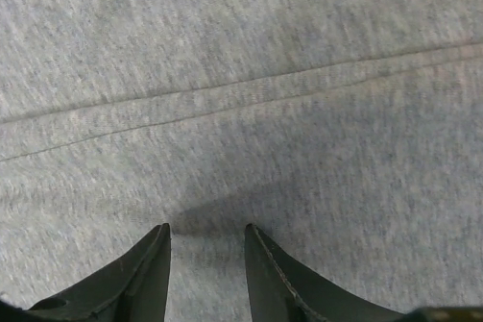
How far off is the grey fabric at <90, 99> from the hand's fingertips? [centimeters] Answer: 7.0 cm
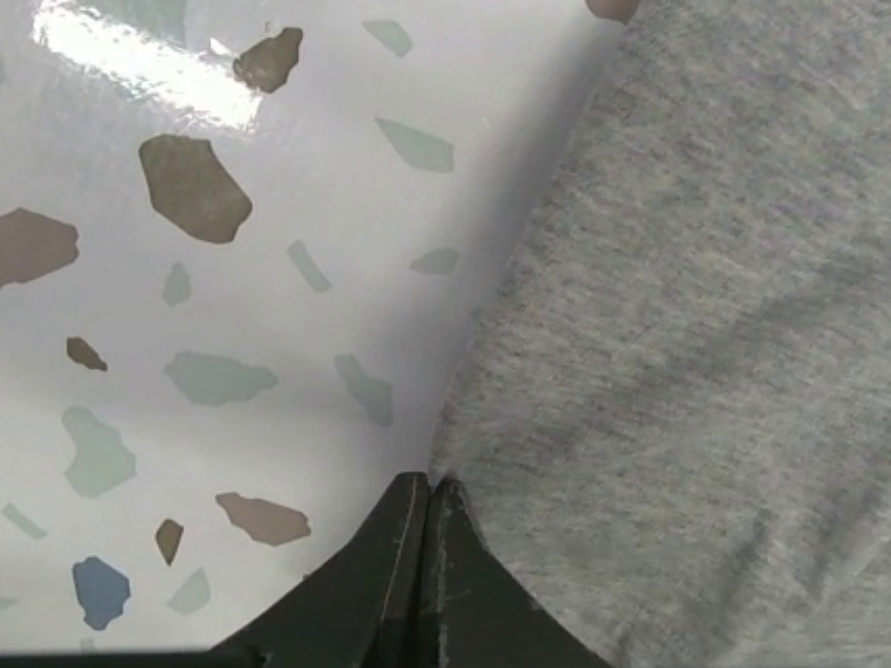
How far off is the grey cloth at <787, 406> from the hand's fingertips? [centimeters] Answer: 7.5 cm
